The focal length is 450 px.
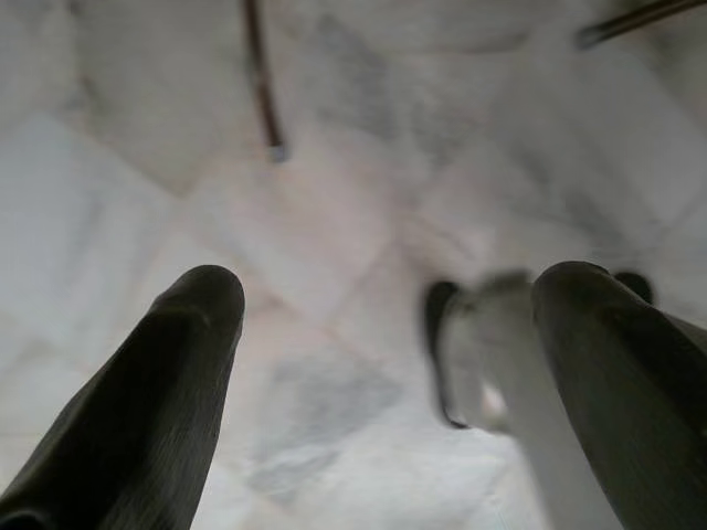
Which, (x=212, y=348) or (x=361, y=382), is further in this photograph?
(x=361, y=382)

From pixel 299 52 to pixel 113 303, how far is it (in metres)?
0.418

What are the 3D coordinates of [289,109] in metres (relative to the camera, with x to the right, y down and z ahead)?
(-0.088, -0.200, 0.584)

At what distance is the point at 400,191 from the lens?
1.915 feet

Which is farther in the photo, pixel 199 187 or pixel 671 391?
pixel 199 187

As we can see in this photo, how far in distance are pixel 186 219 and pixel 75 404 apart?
0.577 meters

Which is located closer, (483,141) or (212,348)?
(212,348)

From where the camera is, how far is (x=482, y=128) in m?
0.578

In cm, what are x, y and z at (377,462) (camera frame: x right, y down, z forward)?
(2.5, 26.3, 59.9)

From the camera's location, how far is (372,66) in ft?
1.896

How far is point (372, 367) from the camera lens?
594 mm

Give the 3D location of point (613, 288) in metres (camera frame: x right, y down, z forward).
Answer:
(0.048, 0.005, 0.085)

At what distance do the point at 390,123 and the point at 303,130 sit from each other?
0.113m

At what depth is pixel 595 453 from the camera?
0.256 feet

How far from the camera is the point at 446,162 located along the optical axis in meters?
0.580

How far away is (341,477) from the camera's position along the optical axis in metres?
0.602

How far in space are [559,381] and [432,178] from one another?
20.14 inches

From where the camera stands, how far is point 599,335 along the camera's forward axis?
76 mm

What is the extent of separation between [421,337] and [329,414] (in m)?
0.160

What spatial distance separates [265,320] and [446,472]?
0.312 meters

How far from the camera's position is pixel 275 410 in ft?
1.981
